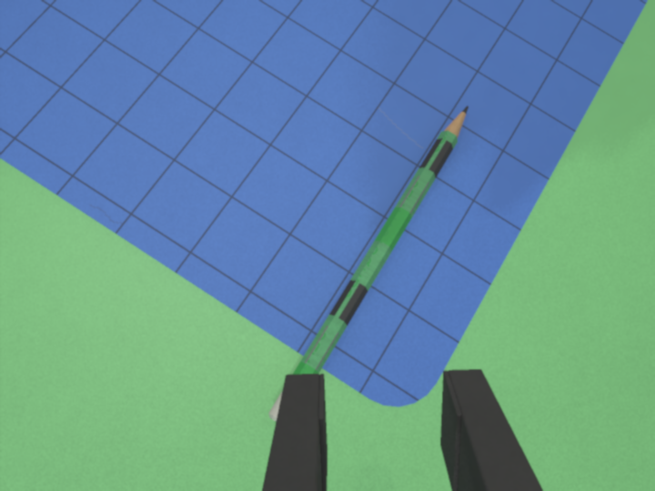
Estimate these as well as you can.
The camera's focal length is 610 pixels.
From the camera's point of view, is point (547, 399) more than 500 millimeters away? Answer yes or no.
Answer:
No.
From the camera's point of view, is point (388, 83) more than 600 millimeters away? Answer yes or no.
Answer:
No.
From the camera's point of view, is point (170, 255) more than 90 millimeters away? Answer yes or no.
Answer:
Yes.
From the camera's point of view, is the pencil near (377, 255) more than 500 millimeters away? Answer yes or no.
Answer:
No.
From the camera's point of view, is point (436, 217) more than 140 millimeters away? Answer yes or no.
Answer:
Yes.
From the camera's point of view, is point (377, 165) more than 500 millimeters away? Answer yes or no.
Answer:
No.
